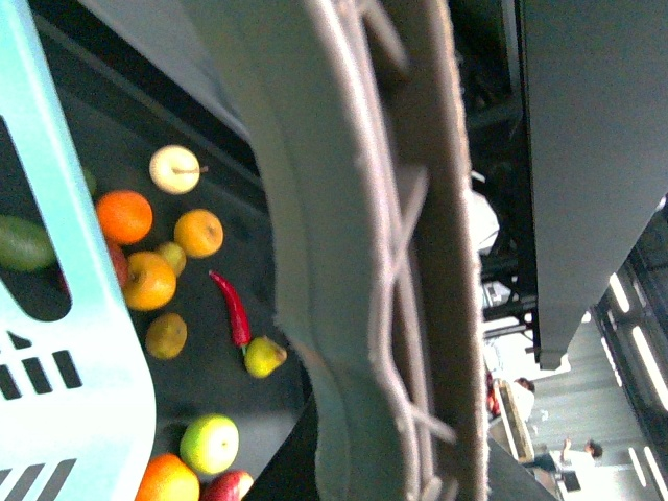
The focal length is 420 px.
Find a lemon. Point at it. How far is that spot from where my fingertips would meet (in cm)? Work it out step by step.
Where the fingertips would meet: at (369, 343), depth: about 10.2 cm
Lemon: at (169, 257), depth: about 58.6 cm
Forward = object depth - fingertip depth = 58.6 - 10.2 = 48.4 cm
Right of the fingertips: about -24.0 cm
Down from the fingertips: about -1.9 cm
Distance = sqrt(forward^2 + right^2 + down^2) = sqrt(48.4^2 + (-24.0)^2 + (-1.9)^2) = 54.1 cm
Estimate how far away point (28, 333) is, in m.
0.21
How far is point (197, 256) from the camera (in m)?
0.65
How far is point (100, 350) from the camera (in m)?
0.20
